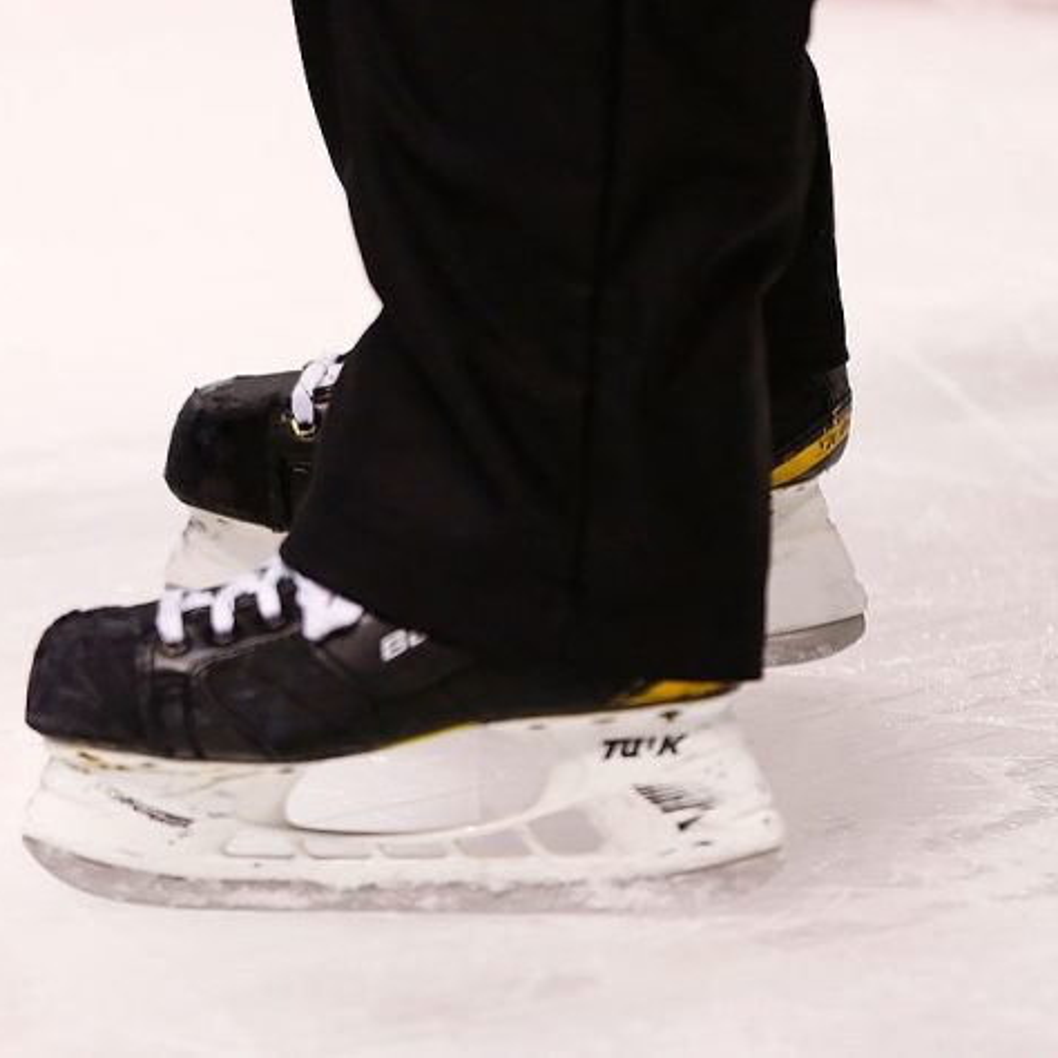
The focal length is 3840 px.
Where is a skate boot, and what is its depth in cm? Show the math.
Pixel: (360, 762)
Endpoints: (32, 722), (768, 795)
Apparent size = √((768 - 32)² + (795 - 722)²) = 740 px
Physical size ≈ 29.0 cm
Depth = focal length × physical size / apparent size = 3840 × 29.0 / 740 = 150.5 cm
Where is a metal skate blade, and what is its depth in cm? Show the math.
Pixel: (405, 896)
Endpoints: (23, 842), (766, 882)
Apparent size = √((766 - 23)² + (882 - 842)²) = 744 px
Physical size ≈ 29.1 cm
Depth = focal length × physical size / apparent size = 3840 × 29.1 / 744 = 150.2 cm
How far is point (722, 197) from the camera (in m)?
1.41
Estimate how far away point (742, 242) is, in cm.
140.4
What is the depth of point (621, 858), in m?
1.50
